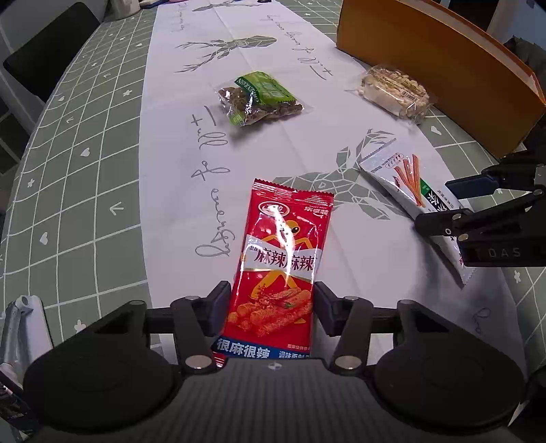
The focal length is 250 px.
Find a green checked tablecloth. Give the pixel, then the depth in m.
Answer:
(78, 153), 0.221 m

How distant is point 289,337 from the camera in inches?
5.48

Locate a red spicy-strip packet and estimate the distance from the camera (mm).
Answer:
[283,245], 163 mm

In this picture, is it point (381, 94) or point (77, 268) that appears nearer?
point (77, 268)

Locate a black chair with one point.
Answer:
(41, 51)

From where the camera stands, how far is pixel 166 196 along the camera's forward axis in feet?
0.64

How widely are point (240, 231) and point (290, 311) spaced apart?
0.07 m

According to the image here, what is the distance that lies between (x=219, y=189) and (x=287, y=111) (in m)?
0.10

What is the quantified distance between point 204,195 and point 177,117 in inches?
4.30

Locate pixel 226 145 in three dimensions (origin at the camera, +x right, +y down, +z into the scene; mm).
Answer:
(-42, -74, 218)

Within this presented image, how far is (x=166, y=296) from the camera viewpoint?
0.535 ft

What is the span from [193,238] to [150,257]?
37 mm

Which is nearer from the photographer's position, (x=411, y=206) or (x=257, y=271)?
(x=257, y=271)

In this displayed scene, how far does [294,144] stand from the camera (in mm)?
219

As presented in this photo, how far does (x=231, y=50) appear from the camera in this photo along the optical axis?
0.30 metres

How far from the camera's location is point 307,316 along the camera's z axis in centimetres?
14.5

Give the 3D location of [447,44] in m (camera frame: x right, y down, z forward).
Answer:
(0.203, -0.215, 0.183)

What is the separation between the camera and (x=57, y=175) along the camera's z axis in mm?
209

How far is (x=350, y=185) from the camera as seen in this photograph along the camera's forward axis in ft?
0.66

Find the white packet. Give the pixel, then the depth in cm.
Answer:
(406, 177), 19.4 cm

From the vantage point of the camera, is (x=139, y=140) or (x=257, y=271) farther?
(x=139, y=140)
